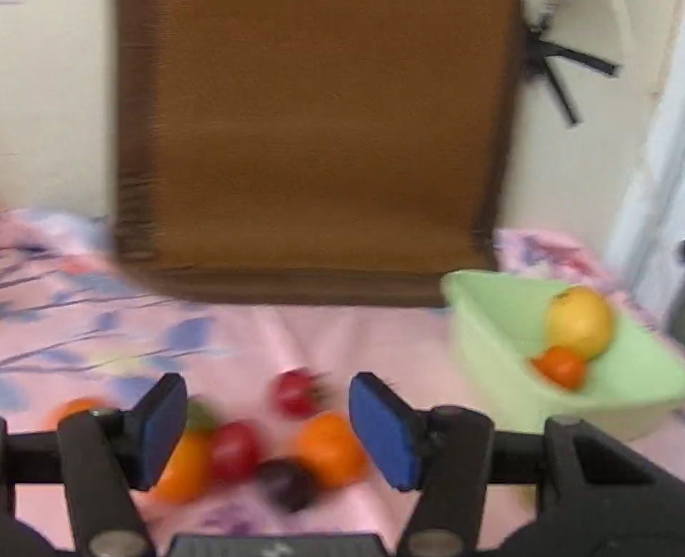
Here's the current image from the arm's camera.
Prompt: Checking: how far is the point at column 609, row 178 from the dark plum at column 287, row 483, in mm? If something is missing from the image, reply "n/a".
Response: about 613 mm

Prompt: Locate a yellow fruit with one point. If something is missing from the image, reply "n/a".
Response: column 578, row 322

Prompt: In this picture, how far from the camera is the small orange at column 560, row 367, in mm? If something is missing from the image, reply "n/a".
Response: about 338 mm

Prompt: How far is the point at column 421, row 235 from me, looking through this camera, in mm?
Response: about 538 mm

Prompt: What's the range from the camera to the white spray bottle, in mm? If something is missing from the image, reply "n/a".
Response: n/a

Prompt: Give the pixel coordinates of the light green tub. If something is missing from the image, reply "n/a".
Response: column 622, row 378

